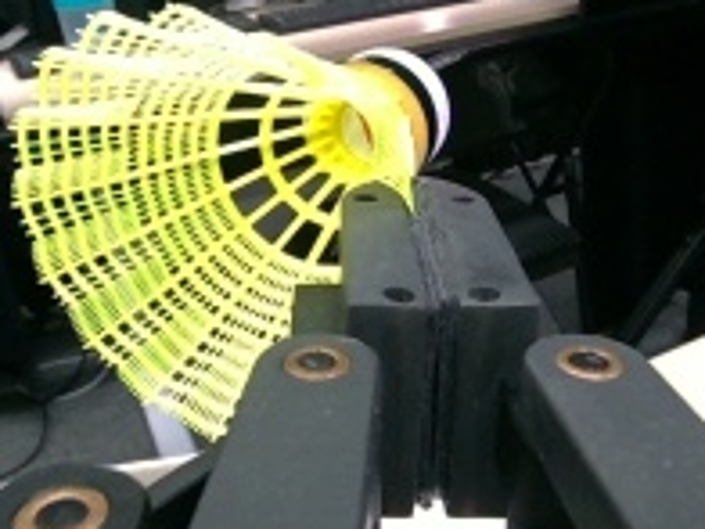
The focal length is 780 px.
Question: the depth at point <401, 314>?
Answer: About 84 millimeters.

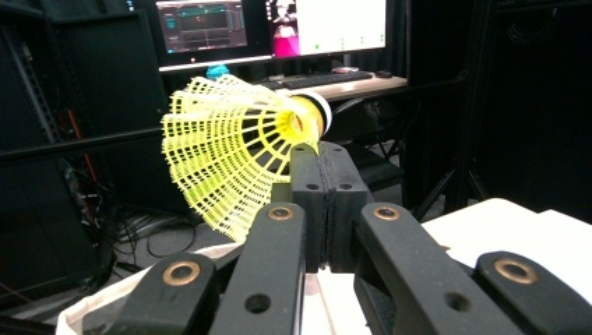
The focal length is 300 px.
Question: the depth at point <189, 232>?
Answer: About 1722 millimeters.

